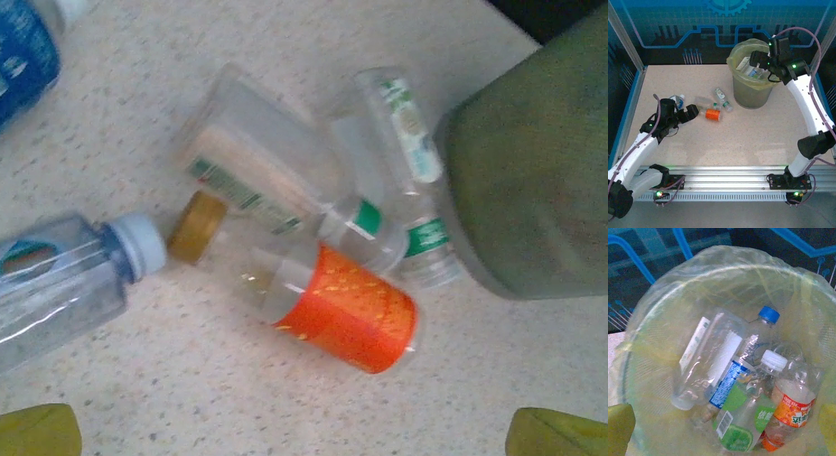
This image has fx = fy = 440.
distance camera the orange-label bottle at x=347, y=309
[A] 9.6 inches
[B] 5.1 inches
=> A
Does the orange-label bottle at x=347, y=309 lie on the left-hand or right-hand side of the gripper?
[A] left
[B] right
=> B
